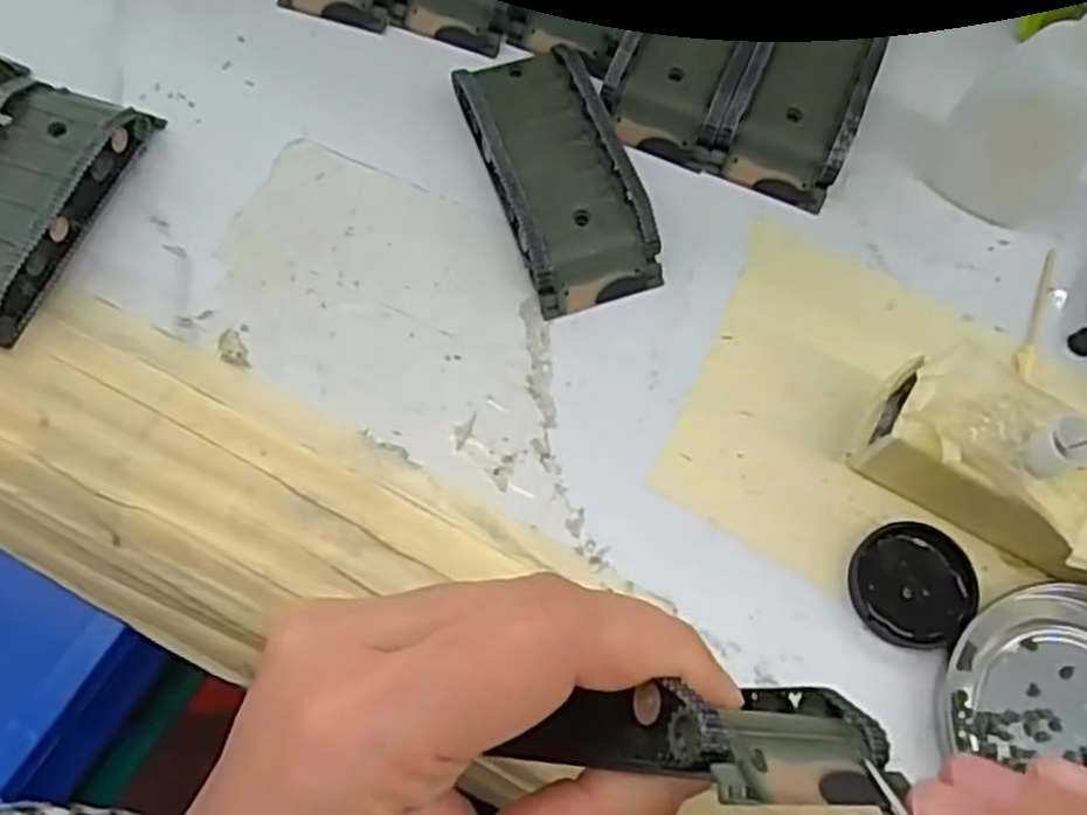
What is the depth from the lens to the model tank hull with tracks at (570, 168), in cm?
29.0
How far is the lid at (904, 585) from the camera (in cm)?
25.2
